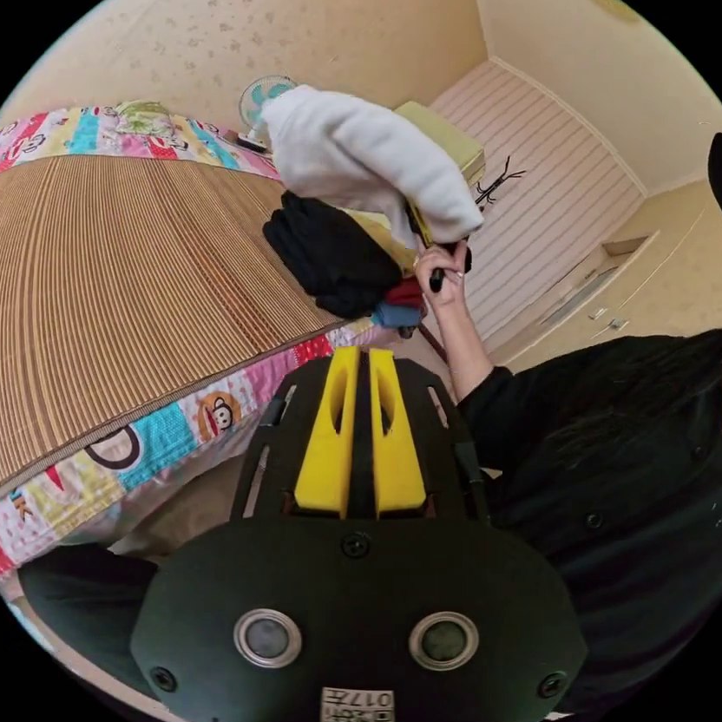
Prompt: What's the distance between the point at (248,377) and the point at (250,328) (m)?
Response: 0.105

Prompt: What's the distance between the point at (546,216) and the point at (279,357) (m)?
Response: 2.862

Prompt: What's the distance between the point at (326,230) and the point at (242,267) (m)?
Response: 0.230

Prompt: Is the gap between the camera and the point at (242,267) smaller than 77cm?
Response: Yes

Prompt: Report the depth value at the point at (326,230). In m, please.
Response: 0.570

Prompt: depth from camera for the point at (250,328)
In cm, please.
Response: 45.8

